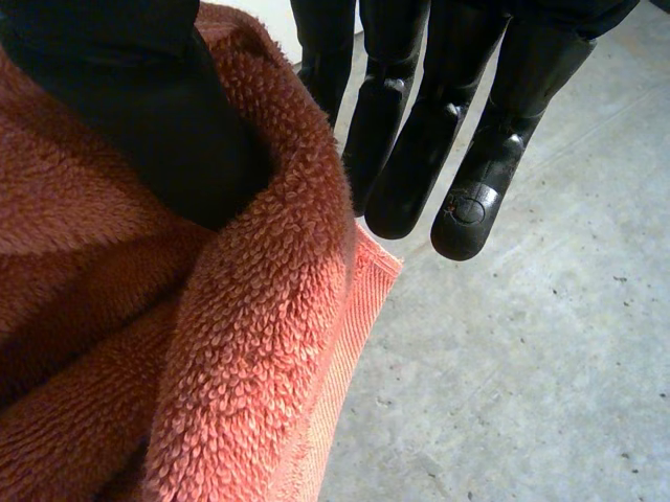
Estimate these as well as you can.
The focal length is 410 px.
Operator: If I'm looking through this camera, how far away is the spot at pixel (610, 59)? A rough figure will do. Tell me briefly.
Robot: Depth: 101 centimetres.
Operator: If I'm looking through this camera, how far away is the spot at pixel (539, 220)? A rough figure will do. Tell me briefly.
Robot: Depth: 83 centimetres.
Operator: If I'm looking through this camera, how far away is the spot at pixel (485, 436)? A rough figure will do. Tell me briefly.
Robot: Depth: 68 centimetres.
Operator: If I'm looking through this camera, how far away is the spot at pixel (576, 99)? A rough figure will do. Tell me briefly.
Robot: Depth: 96 centimetres.
